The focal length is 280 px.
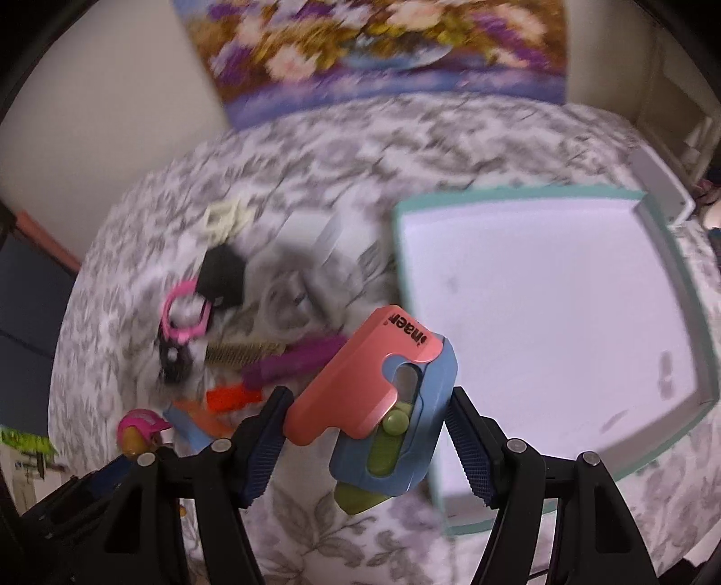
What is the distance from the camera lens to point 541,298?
17.5cm

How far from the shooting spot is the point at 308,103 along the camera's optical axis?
347 mm

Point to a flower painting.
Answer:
(374,50)

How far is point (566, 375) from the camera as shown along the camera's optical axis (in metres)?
0.152

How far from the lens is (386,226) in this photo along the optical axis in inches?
9.00

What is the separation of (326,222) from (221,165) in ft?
0.960

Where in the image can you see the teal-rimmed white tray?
(690, 315)

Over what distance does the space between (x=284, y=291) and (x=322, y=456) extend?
0.445 feet

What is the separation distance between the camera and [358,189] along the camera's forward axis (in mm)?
251

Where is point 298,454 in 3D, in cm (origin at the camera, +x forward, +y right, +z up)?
(17.5, -4.7, -9.8)

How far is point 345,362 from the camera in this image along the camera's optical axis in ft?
0.335

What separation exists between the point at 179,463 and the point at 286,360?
0.117 meters

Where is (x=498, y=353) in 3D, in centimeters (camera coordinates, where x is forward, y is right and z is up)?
(17.0, 8.9, -2.5)

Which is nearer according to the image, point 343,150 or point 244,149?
point 343,150

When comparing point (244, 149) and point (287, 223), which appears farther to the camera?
point (244, 149)

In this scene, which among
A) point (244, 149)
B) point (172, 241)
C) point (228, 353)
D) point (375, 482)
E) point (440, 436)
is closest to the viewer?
point (375, 482)

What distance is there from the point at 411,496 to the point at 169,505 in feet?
0.477

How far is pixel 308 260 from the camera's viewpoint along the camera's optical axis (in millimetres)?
232

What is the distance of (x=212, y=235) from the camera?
25.2 cm
